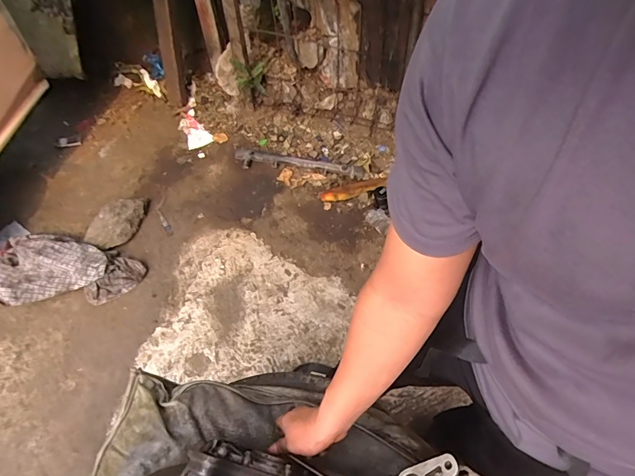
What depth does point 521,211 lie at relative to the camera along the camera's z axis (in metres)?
0.214

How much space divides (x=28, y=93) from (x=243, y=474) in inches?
62.33

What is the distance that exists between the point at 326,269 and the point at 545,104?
1.219m

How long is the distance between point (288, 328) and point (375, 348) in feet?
2.972

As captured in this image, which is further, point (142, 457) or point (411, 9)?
point (411, 9)

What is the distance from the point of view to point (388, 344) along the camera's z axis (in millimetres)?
403

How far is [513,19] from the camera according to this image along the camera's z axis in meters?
0.187

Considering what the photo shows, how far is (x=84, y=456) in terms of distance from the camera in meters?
1.076

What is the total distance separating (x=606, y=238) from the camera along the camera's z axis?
18.2 cm

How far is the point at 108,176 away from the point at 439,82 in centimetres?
164.8

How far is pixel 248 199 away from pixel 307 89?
0.558 m

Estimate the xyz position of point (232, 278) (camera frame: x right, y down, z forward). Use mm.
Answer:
(-307, 148, 1372)

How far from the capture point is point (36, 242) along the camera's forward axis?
1.277 meters

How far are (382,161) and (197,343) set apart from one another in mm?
1026

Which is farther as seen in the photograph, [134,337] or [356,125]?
[356,125]

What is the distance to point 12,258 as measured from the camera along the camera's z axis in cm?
130.8

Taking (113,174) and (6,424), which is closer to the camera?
(6,424)

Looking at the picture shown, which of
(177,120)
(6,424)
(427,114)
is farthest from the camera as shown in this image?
(177,120)

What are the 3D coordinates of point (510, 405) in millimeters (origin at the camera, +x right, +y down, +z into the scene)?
(209, 181, 385)

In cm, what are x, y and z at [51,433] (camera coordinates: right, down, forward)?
(-74.2, 55.0, 109.0)

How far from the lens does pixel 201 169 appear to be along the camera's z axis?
1619mm

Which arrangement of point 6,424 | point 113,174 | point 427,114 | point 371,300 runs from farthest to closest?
point 113,174, point 6,424, point 371,300, point 427,114

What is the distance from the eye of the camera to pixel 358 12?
1.282 meters
